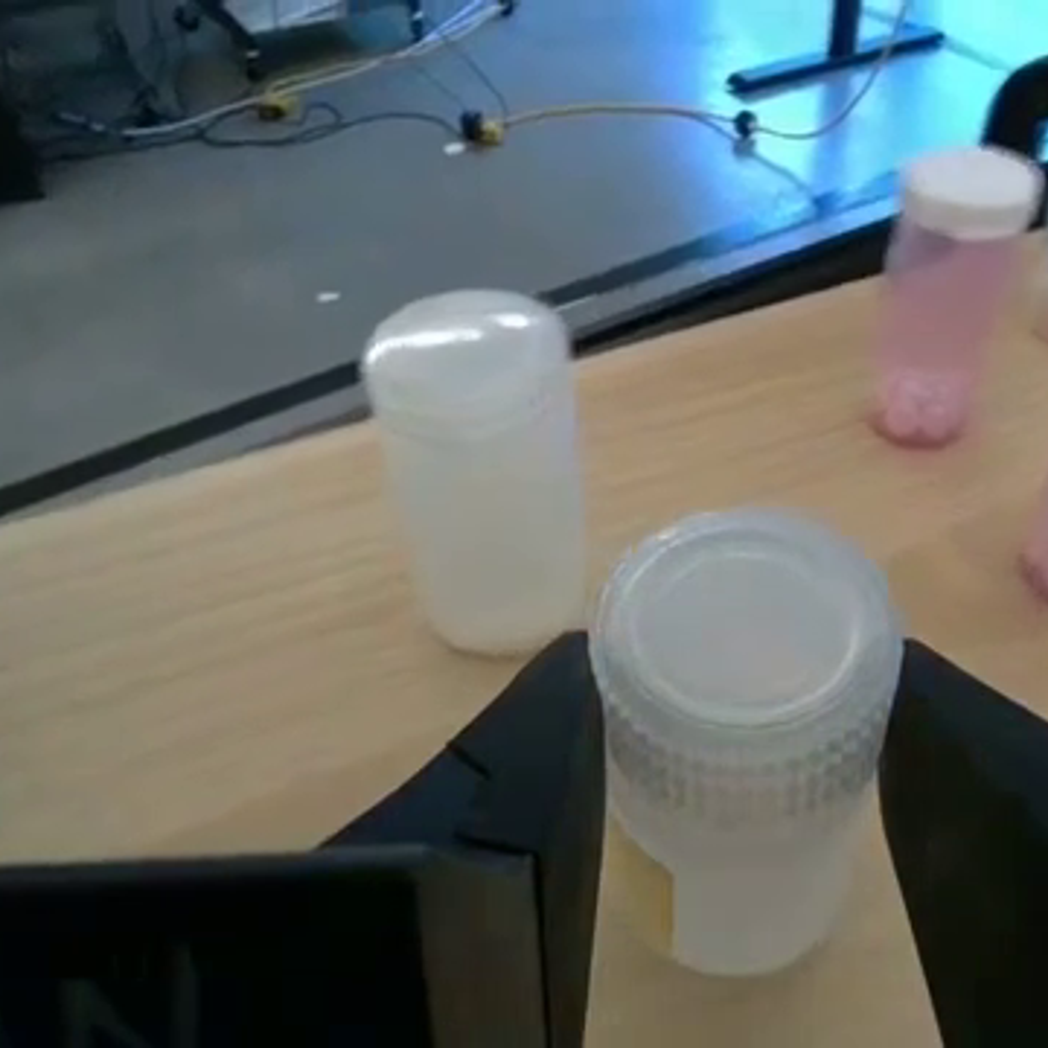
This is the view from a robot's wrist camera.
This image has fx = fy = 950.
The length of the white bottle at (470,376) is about 2.6 inches.
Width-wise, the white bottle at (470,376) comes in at 1.3 inches.
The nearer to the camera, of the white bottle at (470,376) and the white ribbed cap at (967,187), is the white bottle.
